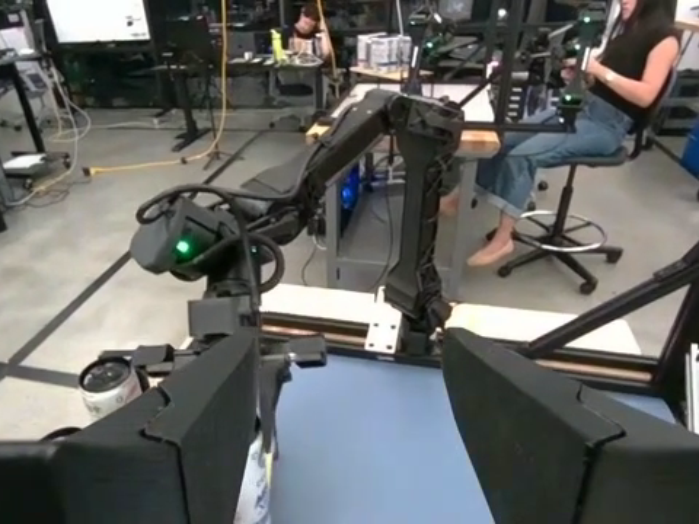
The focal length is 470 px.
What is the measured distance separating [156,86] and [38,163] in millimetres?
1528

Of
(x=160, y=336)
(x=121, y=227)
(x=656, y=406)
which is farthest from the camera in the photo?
(x=121, y=227)

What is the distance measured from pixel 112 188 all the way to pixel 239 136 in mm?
1345

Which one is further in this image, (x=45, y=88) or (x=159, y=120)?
(x=159, y=120)

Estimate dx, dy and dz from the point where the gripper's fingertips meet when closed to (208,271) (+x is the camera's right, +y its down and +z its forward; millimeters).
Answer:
(-136, -11, 336)

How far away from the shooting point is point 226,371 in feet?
0.261

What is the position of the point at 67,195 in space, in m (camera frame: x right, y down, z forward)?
(-2.004, -0.473, 3.173)

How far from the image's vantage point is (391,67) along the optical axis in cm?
235.1

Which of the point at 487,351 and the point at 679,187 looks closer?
the point at 487,351

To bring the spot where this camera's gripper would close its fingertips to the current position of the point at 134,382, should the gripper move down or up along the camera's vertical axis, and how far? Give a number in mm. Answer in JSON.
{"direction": "down", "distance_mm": 105}

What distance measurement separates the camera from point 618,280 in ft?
7.781

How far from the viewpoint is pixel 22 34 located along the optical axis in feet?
9.963

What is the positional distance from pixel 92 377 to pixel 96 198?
10.211 feet

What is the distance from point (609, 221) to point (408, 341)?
2577 mm

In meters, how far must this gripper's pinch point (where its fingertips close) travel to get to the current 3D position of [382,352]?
0.692

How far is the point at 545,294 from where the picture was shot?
7.522ft

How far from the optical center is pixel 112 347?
1921 millimetres

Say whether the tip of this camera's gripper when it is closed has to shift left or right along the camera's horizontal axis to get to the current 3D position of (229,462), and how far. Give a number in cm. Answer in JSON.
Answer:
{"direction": "left", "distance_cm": 2.1}

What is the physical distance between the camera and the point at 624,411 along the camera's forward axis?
6.9 centimetres

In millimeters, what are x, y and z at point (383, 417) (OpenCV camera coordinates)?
(49, 227, 696)

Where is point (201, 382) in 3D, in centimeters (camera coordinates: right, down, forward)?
(-2.4, 2.0, 7.5)

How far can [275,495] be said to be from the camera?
0.580 m

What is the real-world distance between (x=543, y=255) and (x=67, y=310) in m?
2.358

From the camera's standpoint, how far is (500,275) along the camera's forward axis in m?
2.426

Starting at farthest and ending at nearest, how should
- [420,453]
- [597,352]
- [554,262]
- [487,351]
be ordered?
[554,262] → [597,352] → [420,453] → [487,351]

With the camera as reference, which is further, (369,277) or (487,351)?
(369,277)

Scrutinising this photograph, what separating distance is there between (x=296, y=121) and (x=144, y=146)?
139.3 centimetres
